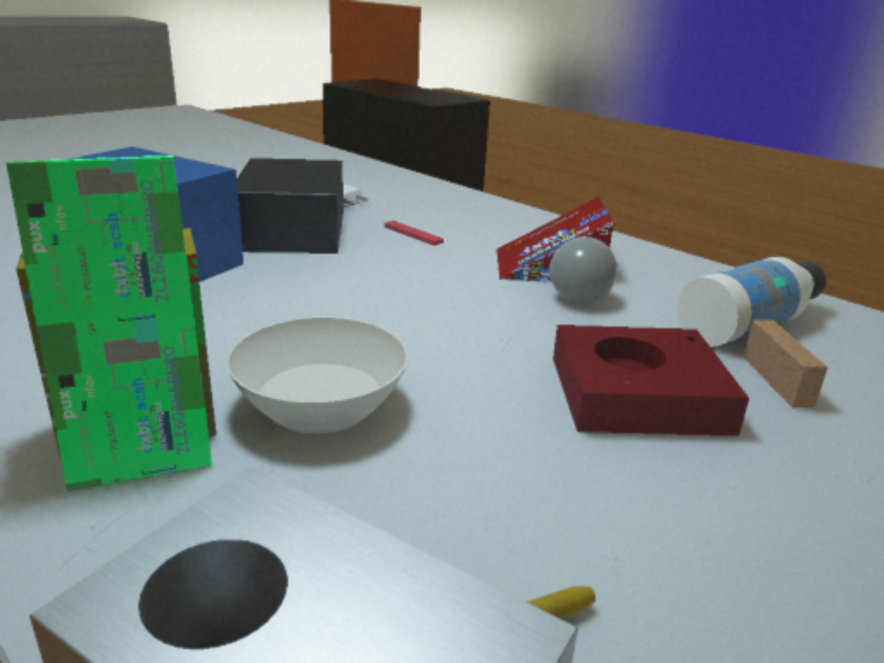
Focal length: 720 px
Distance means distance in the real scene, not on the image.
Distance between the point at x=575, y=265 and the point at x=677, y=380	14.7 cm
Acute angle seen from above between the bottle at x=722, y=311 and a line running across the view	34°
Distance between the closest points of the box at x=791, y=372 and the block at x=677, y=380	4.0 cm
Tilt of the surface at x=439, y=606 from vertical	90°
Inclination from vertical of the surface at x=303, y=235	0°
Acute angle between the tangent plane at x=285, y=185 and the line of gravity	89°
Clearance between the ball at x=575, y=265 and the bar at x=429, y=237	13.4 cm
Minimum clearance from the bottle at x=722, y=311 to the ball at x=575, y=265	4.9 cm
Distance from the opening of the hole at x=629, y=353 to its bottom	1.5 cm
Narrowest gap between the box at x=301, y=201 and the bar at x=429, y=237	4.0 cm
